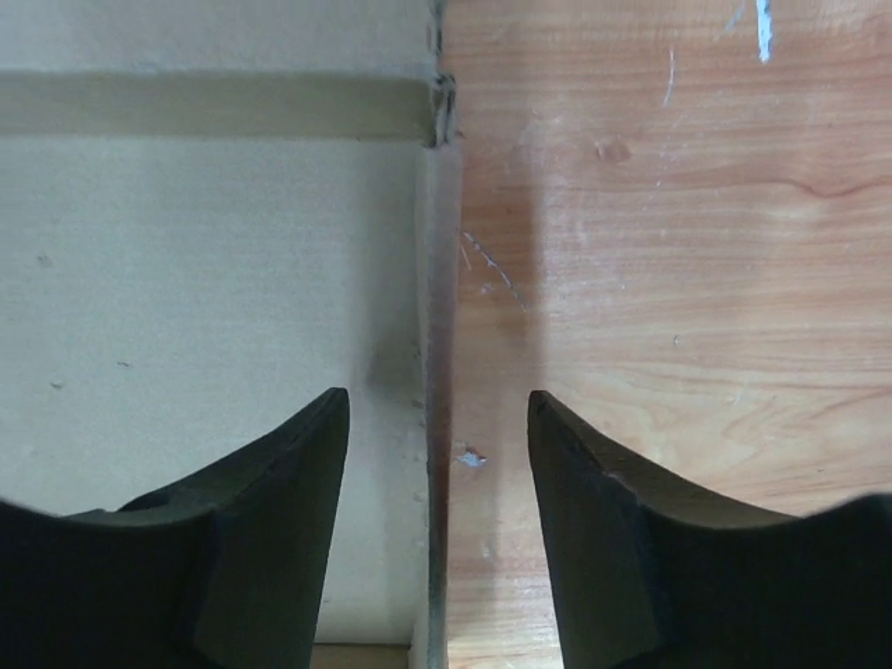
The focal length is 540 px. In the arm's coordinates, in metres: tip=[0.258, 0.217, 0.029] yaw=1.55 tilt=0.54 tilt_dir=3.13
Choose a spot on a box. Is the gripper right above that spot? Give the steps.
Box: at (230, 184)
Going straight down, the gripper lands at: (420, 380)
Offset right in the picture ≈ -0.050 m
Offset up in the picture ≈ 0.057 m
Picture right, in the arm's axes = (cos(yaw), sin(yaw)) = (cos(1.55), sin(1.55)) = (0.021, 1.000)
Picture up, in the arm's axes = (-sin(yaw), cos(yaw)) = (-1.000, 0.021)
Move = offset right × picture right + offset up × picture up = -0.050 × (0.021, 1.000) + 0.057 × (-1.000, 0.021) = (-0.058, -0.049) m
Target = tip + move = (0.258, 0.217) + (-0.058, -0.049) = (0.200, 0.168) m
Distance to move = √((-0.058)² + (-0.049)²) = 0.076 m
Lined up (within 0.02 m)? 0.076 ≥ 0.02, so no
